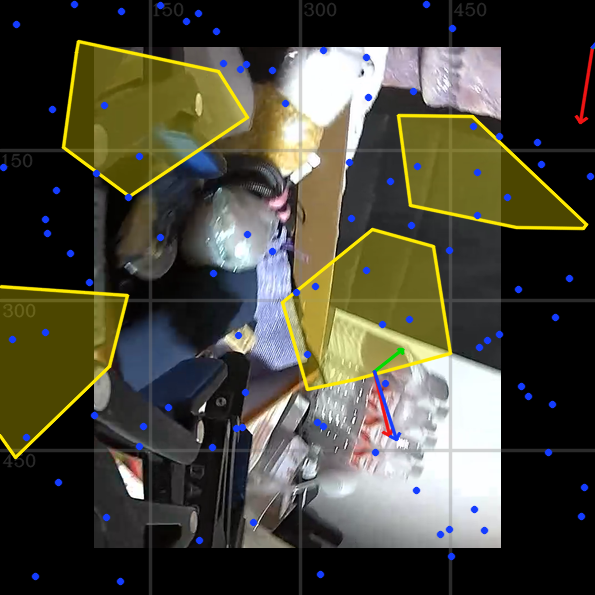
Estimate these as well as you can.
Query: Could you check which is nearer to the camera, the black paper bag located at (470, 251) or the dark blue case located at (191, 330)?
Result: The dark blue case.
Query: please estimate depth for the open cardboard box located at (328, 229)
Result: 0.362 meters.
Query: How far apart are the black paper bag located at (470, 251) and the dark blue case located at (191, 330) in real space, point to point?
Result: 0.307 meters.
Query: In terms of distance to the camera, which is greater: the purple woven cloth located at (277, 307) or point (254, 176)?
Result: The purple woven cloth located at (277, 307).
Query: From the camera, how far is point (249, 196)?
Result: 0.265 meters.
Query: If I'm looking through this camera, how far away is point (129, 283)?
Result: 0.251 meters.
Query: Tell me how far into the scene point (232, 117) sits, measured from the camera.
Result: 0.200 meters.
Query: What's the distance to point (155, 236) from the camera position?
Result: 0.244 meters.
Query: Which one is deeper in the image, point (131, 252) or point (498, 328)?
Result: Point (498, 328).
